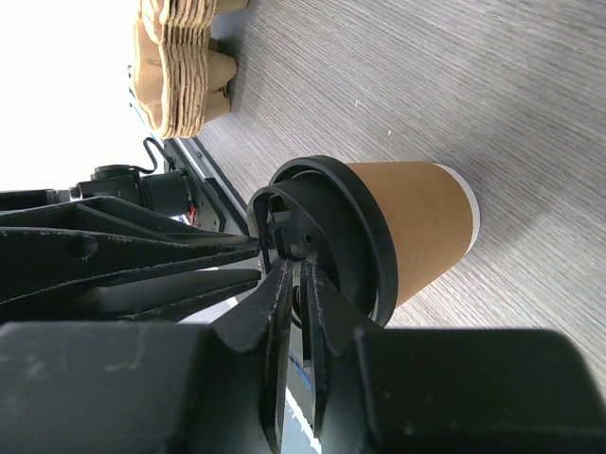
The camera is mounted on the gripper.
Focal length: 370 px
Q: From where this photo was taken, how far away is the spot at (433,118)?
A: Approx. 0.208 m
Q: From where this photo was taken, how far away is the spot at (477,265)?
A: Approx. 0.206 m
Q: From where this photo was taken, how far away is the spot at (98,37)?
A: Approx. 0.613 m
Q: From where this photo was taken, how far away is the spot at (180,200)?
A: Approx. 0.502 m
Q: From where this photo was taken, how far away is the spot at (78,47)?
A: Approx. 0.607 m
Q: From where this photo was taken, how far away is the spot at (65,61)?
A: Approx. 0.610 m
